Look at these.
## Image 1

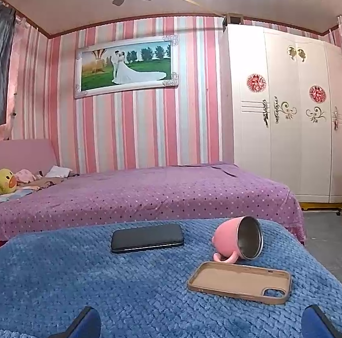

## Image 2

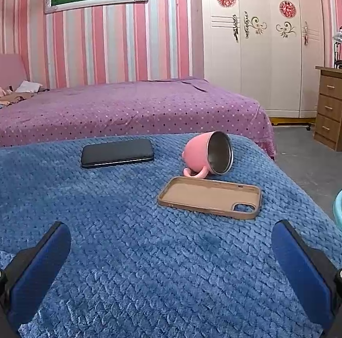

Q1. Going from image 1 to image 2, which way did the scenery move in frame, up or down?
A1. up

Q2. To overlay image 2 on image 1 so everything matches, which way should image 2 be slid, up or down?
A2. down

